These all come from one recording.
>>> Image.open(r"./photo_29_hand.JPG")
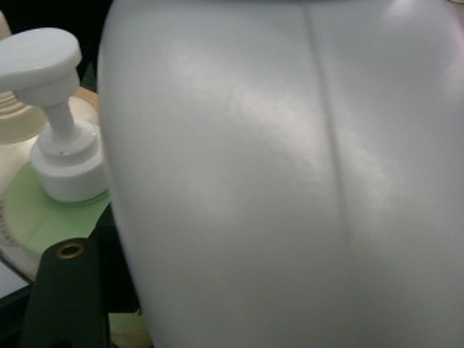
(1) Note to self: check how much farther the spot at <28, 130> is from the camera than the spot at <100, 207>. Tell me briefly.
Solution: Around 0.031 m, I think.
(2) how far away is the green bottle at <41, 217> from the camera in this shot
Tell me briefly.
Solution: 0.136 m from the camera.
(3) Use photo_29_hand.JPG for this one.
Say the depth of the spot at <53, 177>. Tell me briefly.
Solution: About 0.129 m from the camera.
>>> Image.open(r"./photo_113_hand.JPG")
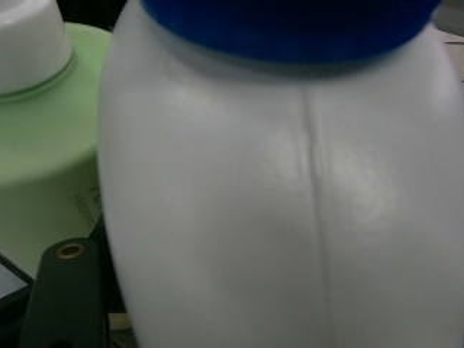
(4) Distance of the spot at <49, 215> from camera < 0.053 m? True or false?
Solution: False.
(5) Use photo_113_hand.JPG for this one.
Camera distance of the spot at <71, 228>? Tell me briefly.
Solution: Somewhere near 0.089 m.
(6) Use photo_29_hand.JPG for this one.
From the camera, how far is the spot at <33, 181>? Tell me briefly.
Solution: It's 0.148 m away.
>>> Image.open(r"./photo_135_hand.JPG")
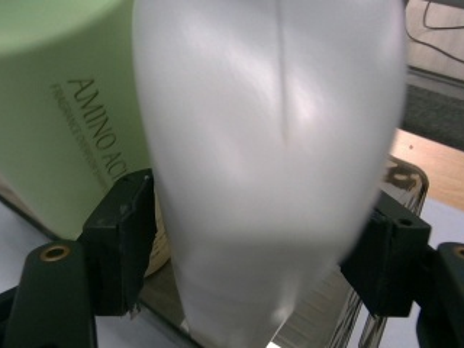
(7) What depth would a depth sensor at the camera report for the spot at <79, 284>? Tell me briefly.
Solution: Somewhere near 0.056 m.
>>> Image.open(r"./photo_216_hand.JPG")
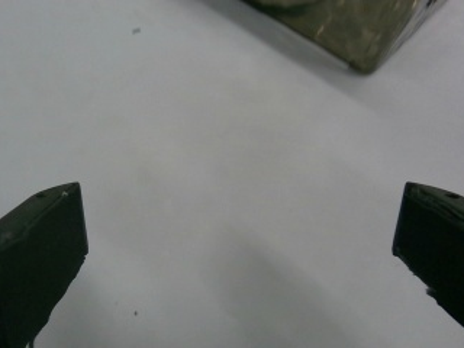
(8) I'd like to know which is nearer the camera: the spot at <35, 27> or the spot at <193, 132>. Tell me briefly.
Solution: The spot at <193, 132>, I think.
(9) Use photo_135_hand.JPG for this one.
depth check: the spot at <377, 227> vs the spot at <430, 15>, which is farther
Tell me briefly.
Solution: The spot at <430, 15> is deeper.
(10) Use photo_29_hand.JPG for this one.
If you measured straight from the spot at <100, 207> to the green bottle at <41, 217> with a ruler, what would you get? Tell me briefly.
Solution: That's roughly 0.027 m.
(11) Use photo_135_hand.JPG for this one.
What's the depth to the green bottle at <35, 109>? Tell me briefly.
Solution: About 0.093 m from the camera.
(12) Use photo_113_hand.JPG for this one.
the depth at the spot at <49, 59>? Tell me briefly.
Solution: Roughly 0.085 m.
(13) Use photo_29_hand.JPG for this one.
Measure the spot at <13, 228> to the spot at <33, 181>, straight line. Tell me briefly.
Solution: Best guess: 0.024 m.
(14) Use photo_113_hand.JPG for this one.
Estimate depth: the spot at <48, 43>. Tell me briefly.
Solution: Depth: 0.082 m.
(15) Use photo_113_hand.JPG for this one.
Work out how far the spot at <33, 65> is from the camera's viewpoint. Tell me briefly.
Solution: The spot at <33, 65> sits about 0.082 m away.
